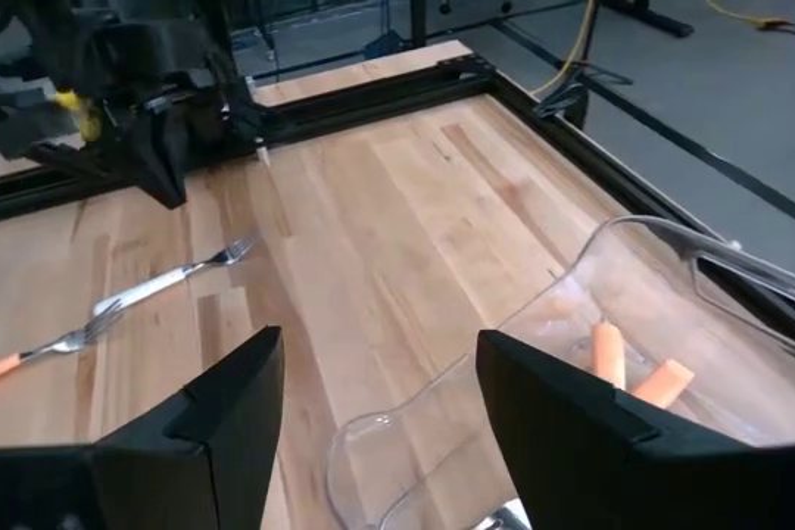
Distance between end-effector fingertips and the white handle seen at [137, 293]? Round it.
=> Approx. 16 inches.
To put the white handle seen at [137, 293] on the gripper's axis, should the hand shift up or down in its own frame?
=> Down.
